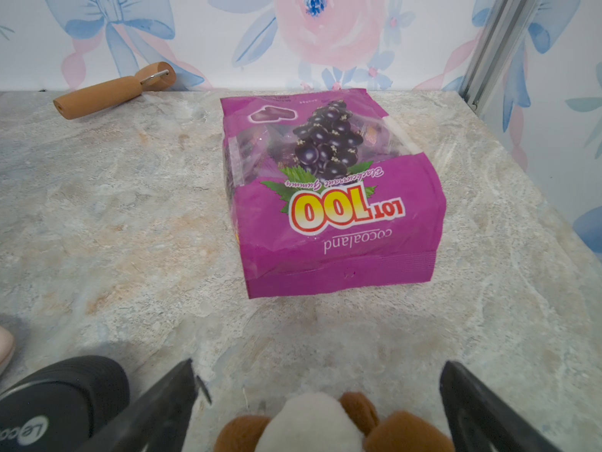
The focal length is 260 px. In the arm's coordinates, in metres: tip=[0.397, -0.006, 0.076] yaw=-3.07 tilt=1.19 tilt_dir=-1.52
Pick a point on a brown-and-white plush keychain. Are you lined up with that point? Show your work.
Brown-and-white plush keychain: at (323, 429)
Where the gripper would land, going straight down: (321, 398)
Offset right in the image ≈ 0.000 m
Offset up in the image ≈ -0.011 m
Image right, in the arm's axes = (cos(yaw), sin(yaw)) = (cos(-3.07), sin(-3.07)) = (-0.997, -0.072)
Image up, in the arm's axes = (-sin(yaw), cos(yaw)) = (0.072, -0.997)
Move = offset right * image right + offset up * image up = 0.000 * (-0.997, -0.072) + (-0.011) * (0.072, -0.997) = (-0.001, 0.011) m
New position = tip + move = (0.397, -0.006) + (-0.001, 0.011) = (0.396, 0.005) m
Length of the move = sqrt((-0.001)^2 + 0.011^2) = 0.011 m
Lined up (within 0.02 m)? 0.011 < 0.02, so yes
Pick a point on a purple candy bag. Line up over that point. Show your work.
Purple candy bag: at (330, 191)
Where the gripper would land, going straight down: (321, 398)
Offset right in the image ≈ 0.003 m
Offset up in the image ≈ 0.099 m
Image right, in the arm's axes = (cos(yaw), sin(yaw)) = (cos(-3.07), sin(-3.07)) = (-0.997, -0.072)
Image up, in the arm's axes = (-sin(yaw), cos(yaw)) = (0.072, -0.997)
Move = offset right * image right + offset up * image up = 0.003 * (-0.997, -0.072) + 0.099 * (0.072, -0.997) = (0.004, -0.099) m
New position = tip + move = (0.397, -0.006) + (0.004, -0.099) = (0.401, -0.105) m
Length of the move = sqrt(0.004^2 + (-0.099)^2) = 0.099 m
Lined up to begin with (within 0.02 m)? 0.099 >= 0.02, so no
